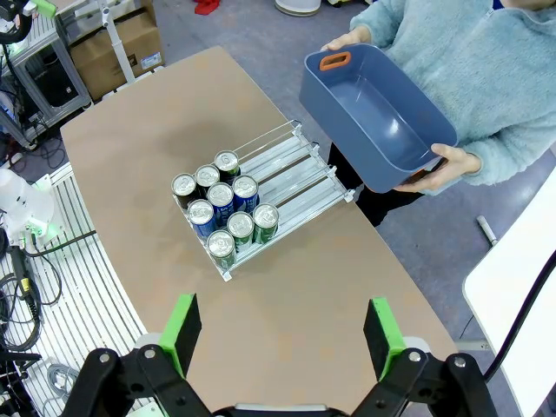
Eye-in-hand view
Query: Which one is less deep in the scene, the cans at pixel x=221, y=213 or the dispenser at pixel x=299, y=171? Answer in a sentence.
Result: Comparing the cans at pixel x=221, y=213 with the dispenser at pixel x=299, y=171, the nearer to the camera is the cans.
Query: Which one is less deep in the scene, the spot at pixel x=498, y=303 or the spot at pixel x=240, y=222? Answer in a sentence.
Result: Comparing the spot at pixel x=498, y=303 with the spot at pixel x=240, y=222, the nearer to the camera is the spot at pixel x=240, y=222.
Query: Which one is less deep in the scene, the spot at pixel x=535, y=187 or the bin at pixel x=373, y=114? Answer in a sentence.
Result: Comparing the spot at pixel x=535, y=187 with the bin at pixel x=373, y=114, the nearer to the camera is the bin at pixel x=373, y=114.
Query: Which one is less deep in the scene, the spot at pixel x=181, y=22 or the spot at pixel x=433, y=111? Answer in a sentence.
Result: Comparing the spot at pixel x=181, y=22 with the spot at pixel x=433, y=111, the nearer to the camera is the spot at pixel x=433, y=111.
Query: Which one is less deep in the scene, the spot at pixel x=204, y=294 or the spot at pixel x=349, y=44? Answer in a sentence.
Result: Comparing the spot at pixel x=204, y=294 with the spot at pixel x=349, y=44, the nearer to the camera is the spot at pixel x=349, y=44.
Query: Give the 3D distance separating the spot at pixel x=349, y=44 and the bin at pixel x=373, y=114. Answer in a sentence.
Result: Measured point to point, the spot at pixel x=349, y=44 and the bin at pixel x=373, y=114 are 15.6 cm apart.
Query: Estimate the distance that separates the cans at pixel x=221, y=213 and the dispenser at pixel x=299, y=171. Answer in a sentence.
Result: Measured in 3D, the distance from the cans at pixel x=221, y=213 to the dispenser at pixel x=299, y=171 is 26.7 cm.
